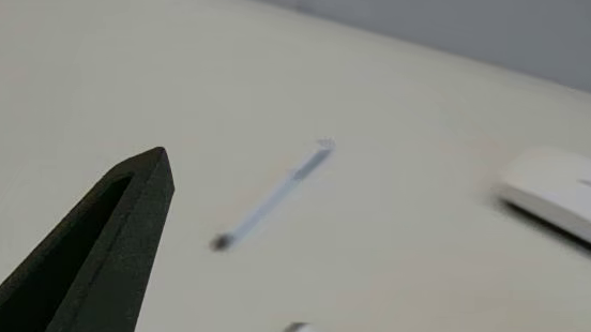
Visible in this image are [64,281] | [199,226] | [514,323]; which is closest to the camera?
[64,281]

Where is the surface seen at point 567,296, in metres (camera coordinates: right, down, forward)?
(0.172, 0.082, 0.416)

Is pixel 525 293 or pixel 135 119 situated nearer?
pixel 525 293

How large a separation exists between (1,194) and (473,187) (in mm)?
372

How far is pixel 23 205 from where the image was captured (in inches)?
22.03

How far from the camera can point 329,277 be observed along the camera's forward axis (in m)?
0.457

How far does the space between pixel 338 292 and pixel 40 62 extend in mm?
467

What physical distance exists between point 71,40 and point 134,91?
6.19 inches

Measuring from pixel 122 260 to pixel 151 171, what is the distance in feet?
0.063

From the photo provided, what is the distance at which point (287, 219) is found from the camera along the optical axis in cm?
51.1

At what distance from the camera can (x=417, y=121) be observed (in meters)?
0.595

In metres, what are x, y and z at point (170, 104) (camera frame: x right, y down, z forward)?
(-0.113, -0.056, 0.661)

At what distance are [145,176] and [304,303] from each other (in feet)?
1.099

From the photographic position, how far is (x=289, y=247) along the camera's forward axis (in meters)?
0.485

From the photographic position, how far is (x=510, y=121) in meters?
0.580

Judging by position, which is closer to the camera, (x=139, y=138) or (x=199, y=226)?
(x=199, y=226)

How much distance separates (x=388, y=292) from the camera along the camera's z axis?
43.9 centimetres

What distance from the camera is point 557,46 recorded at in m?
0.603

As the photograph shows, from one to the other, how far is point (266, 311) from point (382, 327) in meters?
0.075

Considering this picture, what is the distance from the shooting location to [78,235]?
0.341 feet

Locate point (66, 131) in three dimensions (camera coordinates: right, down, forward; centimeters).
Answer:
(-20.0, -3.0, 64.1)

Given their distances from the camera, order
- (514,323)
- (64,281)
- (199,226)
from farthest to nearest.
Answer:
(199,226), (514,323), (64,281)
